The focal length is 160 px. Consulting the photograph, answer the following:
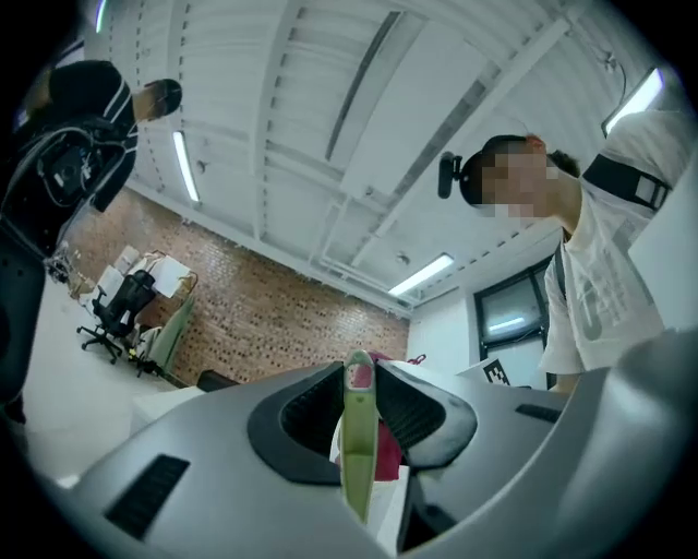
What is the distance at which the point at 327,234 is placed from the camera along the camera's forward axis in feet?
8.377

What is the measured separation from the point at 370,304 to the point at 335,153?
2597 millimetres

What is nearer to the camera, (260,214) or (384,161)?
(384,161)

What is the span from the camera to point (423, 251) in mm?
2418

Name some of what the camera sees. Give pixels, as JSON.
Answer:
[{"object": "handle", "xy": [358, 437]}, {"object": "cloth", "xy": [388, 450]}]

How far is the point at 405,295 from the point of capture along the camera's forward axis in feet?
10.051

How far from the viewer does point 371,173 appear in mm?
1355

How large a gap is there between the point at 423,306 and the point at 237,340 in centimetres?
335.4

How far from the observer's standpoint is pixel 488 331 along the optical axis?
2.058 metres

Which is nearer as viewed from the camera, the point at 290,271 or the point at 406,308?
the point at 290,271

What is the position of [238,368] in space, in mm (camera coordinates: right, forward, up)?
(-1641, 1865, -1247)

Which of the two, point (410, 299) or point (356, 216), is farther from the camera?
point (410, 299)

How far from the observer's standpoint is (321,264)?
3.104 meters

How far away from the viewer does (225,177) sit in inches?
77.80

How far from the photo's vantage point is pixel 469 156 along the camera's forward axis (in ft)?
3.985

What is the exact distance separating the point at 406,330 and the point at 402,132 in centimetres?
327.0

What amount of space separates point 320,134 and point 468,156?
1.538 meters

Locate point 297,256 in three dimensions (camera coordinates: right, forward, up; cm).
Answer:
(-111.2, 303.2, 45.1)
